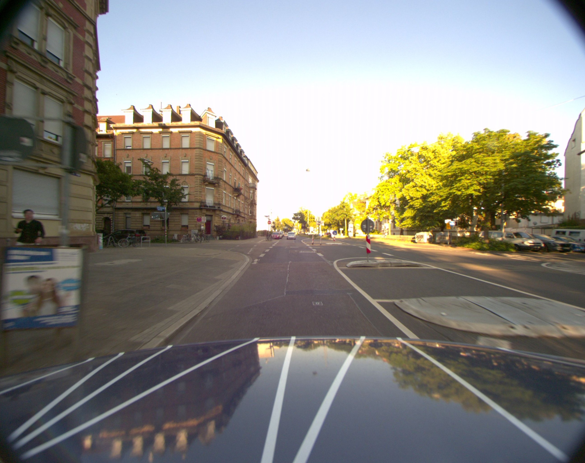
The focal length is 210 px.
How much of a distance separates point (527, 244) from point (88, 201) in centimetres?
3268

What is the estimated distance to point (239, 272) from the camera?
8.39 metres

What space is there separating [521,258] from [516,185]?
7.82m

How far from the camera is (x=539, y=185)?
52.5 ft

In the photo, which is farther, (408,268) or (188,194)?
(188,194)

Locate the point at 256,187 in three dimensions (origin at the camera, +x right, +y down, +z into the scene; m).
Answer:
(-10.24, -12.74, 56.86)

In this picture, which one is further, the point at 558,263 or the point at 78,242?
the point at 558,263

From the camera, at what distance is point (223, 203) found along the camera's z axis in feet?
102

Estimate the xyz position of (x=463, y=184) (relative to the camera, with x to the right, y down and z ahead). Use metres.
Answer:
(15.27, -4.40, 18.47)

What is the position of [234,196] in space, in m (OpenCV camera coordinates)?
(-10.50, -6.60, 36.37)

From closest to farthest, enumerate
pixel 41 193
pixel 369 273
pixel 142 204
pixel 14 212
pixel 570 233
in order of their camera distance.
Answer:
pixel 369 273 < pixel 14 212 < pixel 41 193 < pixel 570 233 < pixel 142 204

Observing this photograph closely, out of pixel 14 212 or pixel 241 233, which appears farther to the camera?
pixel 241 233

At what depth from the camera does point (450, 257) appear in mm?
12533

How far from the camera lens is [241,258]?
12.0 m

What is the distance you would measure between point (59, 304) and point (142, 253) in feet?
39.4

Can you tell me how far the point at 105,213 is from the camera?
28.9 m

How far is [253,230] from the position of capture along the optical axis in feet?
122

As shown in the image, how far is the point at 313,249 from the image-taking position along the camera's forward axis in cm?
1722

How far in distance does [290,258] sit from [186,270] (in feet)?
19.7

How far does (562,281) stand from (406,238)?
32491 mm

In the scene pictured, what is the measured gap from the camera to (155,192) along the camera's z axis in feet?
80.8

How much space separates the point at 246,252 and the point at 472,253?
16996 mm

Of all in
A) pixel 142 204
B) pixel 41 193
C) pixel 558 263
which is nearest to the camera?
pixel 41 193
